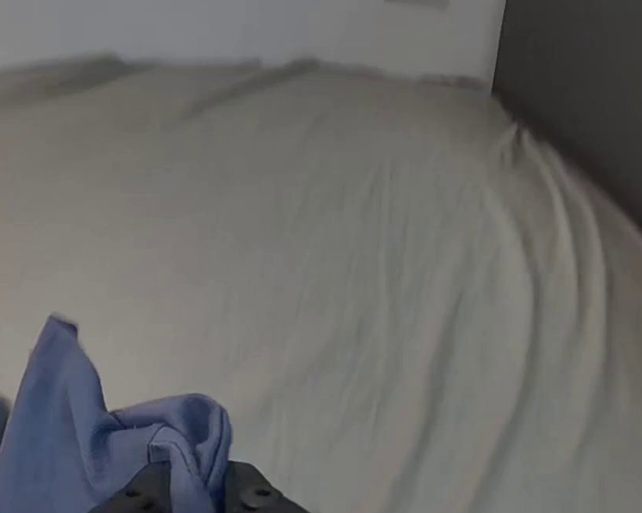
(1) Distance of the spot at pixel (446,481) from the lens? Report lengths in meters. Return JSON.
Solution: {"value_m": 0.298}
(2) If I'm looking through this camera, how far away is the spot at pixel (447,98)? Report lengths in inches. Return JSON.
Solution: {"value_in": 41.5}
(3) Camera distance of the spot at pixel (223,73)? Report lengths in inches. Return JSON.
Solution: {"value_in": 39.4}
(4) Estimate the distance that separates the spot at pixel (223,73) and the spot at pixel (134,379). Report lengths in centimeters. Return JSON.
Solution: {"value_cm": 87.3}
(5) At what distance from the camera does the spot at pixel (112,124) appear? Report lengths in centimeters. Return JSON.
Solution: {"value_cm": 71.0}
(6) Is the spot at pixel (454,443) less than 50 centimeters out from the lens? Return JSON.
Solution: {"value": true}
